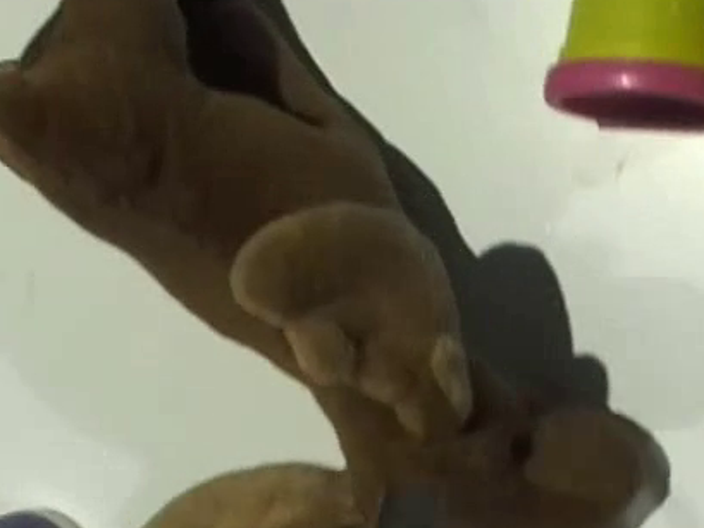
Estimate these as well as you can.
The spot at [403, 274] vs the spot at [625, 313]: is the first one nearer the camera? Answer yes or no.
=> Yes.
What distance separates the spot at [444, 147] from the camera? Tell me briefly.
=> 352 millimeters from the camera.
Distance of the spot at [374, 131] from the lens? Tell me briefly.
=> Roughly 363 millimeters from the viewpoint.
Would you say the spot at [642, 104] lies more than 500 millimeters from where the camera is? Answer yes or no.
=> No.
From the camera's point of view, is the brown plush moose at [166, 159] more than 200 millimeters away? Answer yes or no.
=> Yes.
